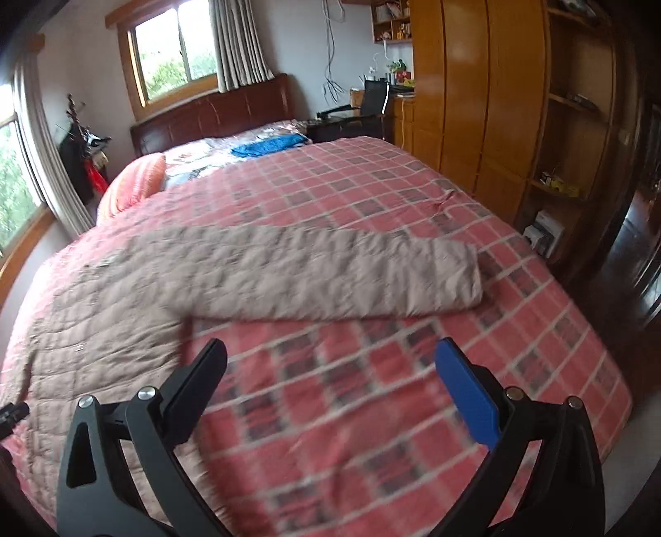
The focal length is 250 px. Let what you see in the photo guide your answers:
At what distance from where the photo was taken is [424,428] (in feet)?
0.604

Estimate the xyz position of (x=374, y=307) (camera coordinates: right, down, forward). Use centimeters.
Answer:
(4.7, 4.0, 26.8)

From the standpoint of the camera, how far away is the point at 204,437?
7.31 inches

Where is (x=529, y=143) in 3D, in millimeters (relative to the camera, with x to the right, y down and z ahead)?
(930, -594, 802)

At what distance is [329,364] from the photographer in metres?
0.238

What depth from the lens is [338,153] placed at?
614 millimetres

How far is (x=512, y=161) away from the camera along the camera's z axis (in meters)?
0.955

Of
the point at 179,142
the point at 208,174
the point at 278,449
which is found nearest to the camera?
the point at 278,449

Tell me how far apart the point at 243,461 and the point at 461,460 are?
0.197 metres

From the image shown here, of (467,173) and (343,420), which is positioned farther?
(467,173)

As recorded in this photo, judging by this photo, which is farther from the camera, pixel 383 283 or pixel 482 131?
pixel 482 131

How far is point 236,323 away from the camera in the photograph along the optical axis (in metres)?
0.281

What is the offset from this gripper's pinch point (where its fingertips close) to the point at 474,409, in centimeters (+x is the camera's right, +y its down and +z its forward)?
(4.9, 1.3, -6.0)

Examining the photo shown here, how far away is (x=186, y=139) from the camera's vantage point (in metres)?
1.959

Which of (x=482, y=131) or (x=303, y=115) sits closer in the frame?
(x=482, y=131)

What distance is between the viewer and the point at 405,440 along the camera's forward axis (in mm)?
179

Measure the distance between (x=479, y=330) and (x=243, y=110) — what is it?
2.595 m

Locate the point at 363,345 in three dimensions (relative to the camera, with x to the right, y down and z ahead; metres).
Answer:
(0.033, 0.077, 0.249)

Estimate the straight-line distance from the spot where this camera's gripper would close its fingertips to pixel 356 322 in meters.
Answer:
0.143

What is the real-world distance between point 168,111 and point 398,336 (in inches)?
107.15

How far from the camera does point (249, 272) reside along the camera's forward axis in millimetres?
319

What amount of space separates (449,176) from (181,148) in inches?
89.38

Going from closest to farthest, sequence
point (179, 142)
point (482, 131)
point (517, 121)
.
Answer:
1. point (517, 121)
2. point (482, 131)
3. point (179, 142)

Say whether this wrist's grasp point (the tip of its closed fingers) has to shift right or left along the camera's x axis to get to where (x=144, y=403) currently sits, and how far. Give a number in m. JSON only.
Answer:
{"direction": "left", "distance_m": 0.061}

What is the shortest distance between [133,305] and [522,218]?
1.618 meters

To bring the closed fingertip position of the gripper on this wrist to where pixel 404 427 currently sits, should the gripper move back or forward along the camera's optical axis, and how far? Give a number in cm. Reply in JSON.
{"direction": "forward", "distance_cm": 5.8}

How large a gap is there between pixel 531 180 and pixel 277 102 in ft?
7.404
